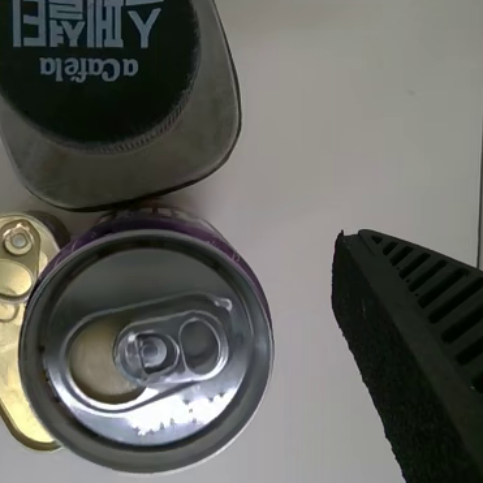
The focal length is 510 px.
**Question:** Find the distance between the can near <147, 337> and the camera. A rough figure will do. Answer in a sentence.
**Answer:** The distance between the lens and the can near <147, 337> is 0.11 m.

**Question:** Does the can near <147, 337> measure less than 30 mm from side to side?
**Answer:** Nope

